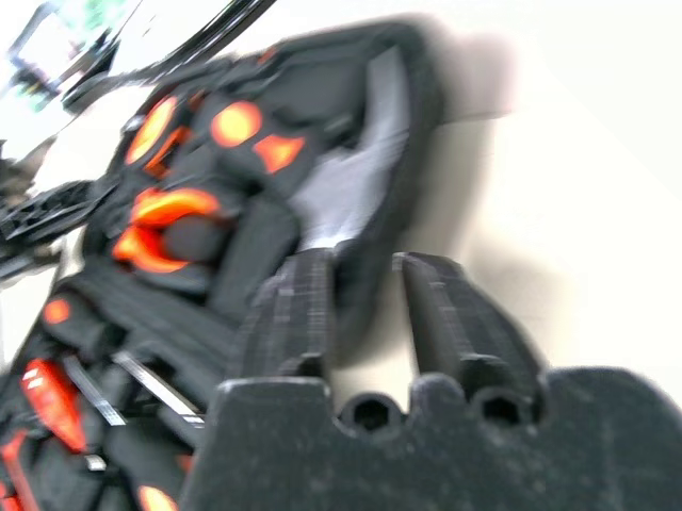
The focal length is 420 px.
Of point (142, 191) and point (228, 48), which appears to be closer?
point (142, 191)

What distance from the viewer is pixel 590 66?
5.26 inches

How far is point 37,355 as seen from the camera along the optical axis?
0.25 metres

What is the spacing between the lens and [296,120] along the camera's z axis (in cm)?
17.5

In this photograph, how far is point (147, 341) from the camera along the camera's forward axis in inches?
7.15

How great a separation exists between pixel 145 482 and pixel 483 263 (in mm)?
141

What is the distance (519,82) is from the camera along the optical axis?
148 millimetres

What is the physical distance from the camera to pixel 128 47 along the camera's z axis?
1.571 ft

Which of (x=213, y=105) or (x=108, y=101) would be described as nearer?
(x=213, y=105)

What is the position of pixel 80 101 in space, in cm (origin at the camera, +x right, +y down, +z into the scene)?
(-33.0, -19.1, 52.8)

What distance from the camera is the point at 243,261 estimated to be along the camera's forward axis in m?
0.16

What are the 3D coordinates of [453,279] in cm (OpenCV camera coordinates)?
(2.4, 0.6, 8.7)

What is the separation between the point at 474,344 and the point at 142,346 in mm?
161

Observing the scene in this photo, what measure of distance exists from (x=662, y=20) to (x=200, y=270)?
0.18 m

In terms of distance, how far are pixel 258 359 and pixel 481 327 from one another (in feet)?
0.12

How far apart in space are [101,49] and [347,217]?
596mm

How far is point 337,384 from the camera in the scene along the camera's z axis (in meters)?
0.14

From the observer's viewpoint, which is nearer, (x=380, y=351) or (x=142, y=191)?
(x=380, y=351)

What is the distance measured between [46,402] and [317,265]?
0.694 feet

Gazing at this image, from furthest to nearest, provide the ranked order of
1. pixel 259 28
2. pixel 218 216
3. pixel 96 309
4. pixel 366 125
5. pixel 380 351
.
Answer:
pixel 259 28, pixel 96 309, pixel 218 216, pixel 366 125, pixel 380 351

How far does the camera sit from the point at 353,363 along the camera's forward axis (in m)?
0.14

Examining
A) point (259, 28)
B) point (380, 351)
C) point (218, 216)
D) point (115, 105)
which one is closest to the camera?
point (380, 351)

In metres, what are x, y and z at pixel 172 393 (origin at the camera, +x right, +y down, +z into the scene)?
(-0.066, 0.056, 0.164)
